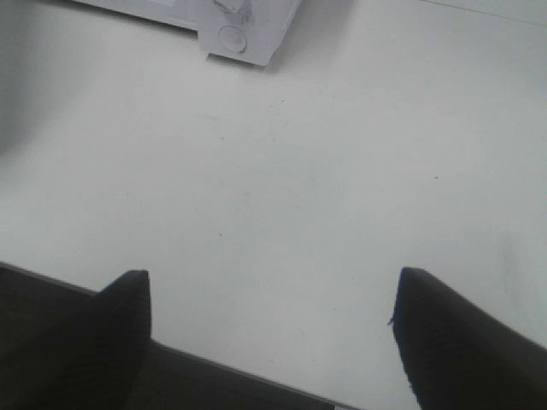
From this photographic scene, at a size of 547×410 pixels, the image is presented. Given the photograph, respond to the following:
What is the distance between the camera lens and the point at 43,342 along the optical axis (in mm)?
80

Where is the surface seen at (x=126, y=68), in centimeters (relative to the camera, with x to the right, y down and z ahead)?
(-18.8, -15.3, 54.9)

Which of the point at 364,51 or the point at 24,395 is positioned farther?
the point at 364,51

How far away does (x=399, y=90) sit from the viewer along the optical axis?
0.554 metres

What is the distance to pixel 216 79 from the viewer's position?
0.548 metres

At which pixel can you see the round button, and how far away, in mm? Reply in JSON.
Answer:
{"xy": [232, 35], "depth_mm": 518}

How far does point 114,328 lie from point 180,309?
29.9cm

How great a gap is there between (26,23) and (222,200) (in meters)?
0.395

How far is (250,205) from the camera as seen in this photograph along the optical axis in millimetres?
443

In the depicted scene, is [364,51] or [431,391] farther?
[364,51]

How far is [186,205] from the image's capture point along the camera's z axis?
440mm

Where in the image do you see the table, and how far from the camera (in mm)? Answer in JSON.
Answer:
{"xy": [325, 171], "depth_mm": 474}

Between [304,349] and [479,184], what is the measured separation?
272 mm

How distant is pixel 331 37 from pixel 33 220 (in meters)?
0.443

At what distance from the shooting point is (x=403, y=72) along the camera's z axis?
0.576 meters

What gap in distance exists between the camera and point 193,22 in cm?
54.9

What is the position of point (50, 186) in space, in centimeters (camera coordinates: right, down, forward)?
(-22.9, -0.2, 44.4)

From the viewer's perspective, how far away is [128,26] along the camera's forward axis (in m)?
0.595

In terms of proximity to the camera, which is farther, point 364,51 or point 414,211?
point 364,51
